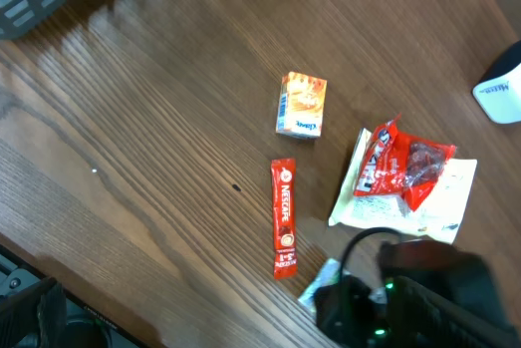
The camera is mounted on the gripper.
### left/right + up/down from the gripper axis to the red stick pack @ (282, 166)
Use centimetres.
Go 7.1 centimetres to the right and 9.3 centimetres down.

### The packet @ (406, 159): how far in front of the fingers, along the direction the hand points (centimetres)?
That'd be 29.7 centimetres.

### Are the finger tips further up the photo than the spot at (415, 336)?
Yes.

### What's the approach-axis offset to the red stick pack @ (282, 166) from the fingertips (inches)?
Still 12.2 inches.

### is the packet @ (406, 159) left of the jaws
No.

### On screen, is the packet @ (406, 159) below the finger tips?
No.

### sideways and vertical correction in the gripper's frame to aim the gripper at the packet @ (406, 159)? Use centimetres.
The in-plane displacement from the gripper axis to the packet @ (406, 159) amounts to 22.2 centimetres to the right and 7.9 centimetres down.

